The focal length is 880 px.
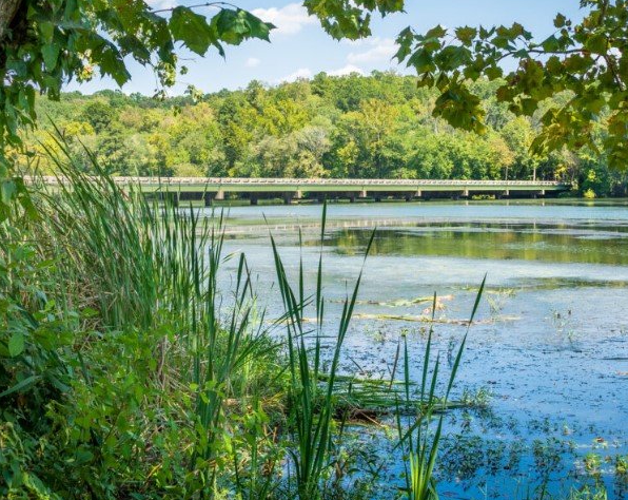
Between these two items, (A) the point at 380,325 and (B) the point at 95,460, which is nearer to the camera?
(B) the point at 95,460

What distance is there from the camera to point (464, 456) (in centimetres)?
437

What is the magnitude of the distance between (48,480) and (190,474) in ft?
1.25

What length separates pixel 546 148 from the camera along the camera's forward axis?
394 cm

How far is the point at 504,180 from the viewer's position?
73.5m

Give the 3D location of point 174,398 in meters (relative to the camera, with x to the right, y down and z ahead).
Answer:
(-0.56, 0.60, 3.57)

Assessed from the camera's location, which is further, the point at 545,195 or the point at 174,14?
the point at 545,195

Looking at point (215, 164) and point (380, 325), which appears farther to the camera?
point (215, 164)

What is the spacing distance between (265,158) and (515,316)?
6876 cm

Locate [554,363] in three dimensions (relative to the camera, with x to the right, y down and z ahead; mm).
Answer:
(1806, 849, 6660)

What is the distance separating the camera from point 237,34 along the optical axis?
210 cm

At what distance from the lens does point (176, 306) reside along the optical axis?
4.09 meters

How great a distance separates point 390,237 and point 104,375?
62.4 ft

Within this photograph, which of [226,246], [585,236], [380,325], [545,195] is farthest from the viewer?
[545,195]

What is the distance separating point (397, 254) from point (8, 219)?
1274cm

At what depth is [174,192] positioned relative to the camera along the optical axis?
4.99 metres

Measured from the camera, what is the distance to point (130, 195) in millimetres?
4570

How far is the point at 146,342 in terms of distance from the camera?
98.8 inches

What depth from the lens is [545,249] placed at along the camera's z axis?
17.8 meters

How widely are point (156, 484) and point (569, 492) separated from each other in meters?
1.97

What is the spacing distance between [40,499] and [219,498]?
64 cm

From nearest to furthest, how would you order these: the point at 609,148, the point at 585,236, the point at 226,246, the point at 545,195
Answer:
1. the point at 609,148
2. the point at 226,246
3. the point at 585,236
4. the point at 545,195

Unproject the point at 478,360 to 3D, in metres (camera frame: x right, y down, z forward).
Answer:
(1.25, 0.83, 6.72)
